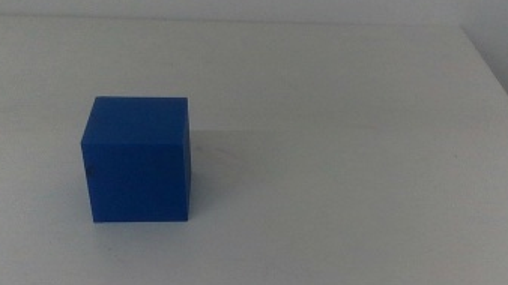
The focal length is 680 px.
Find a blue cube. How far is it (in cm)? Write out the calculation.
Pixel: (136, 158)
Edge pixels: (136, 98), (136, 221)
Size in pixels = 221 − 98 = 123 px
Real size ≈ 7.0 cm
Distance from the camera = focal length × real size ÷ size in pixels = 680 × 7.0 ÷ 123 = 38.7 cm
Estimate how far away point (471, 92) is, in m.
0.547
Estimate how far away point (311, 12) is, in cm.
64.1
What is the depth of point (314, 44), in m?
0.610
